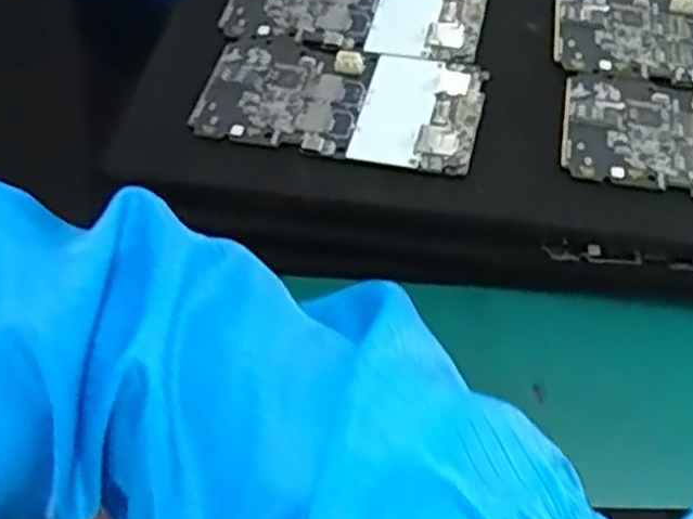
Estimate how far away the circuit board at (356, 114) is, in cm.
40.4
